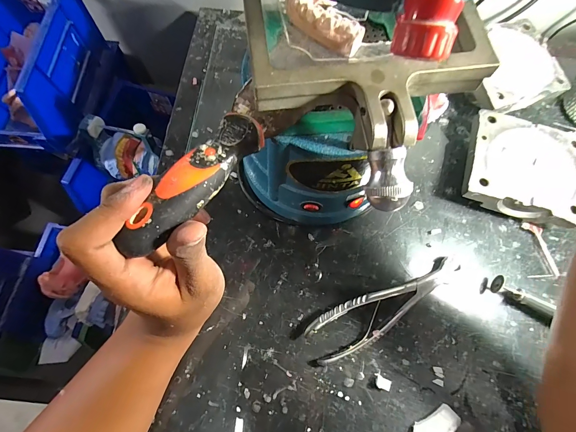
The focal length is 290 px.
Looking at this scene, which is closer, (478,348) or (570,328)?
(570,328)

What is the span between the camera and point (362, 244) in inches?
13.59

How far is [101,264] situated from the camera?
0.520 feet

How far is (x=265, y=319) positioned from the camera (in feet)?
1.04

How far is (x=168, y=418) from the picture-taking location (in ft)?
0.94

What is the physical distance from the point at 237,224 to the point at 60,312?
1.026 feet

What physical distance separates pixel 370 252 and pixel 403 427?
174 millimetres

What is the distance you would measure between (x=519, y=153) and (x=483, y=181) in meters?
0.06

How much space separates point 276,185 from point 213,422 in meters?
0.24

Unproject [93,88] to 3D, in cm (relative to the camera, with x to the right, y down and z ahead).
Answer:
(-31.4, -20.6, 47.5)

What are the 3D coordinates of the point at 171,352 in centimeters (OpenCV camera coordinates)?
(-9.7, 11.4, 24.4)

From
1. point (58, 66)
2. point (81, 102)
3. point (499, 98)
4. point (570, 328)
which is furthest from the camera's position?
point (81, 102)

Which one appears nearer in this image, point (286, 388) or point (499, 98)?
point (286, 388)

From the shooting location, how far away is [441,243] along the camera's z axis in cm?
34.7

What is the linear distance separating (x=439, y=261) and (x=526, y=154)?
0.524ft

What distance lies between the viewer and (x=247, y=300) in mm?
322

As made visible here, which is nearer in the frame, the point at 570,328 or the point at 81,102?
the point at 570,328

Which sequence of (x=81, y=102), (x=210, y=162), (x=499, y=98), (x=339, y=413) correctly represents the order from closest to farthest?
1. (x=210, y=162)
2. (x=339, y=413)
3. (x=499, y=98)
4. (x=81, y=102)

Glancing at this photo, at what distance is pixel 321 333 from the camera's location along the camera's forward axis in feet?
1.03

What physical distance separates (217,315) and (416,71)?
0.28 m

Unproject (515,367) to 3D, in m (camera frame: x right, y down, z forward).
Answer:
(0.237, 0.158, 0.306)

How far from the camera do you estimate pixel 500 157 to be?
33.7 centimetres

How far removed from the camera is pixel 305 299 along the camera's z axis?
1.061 feet
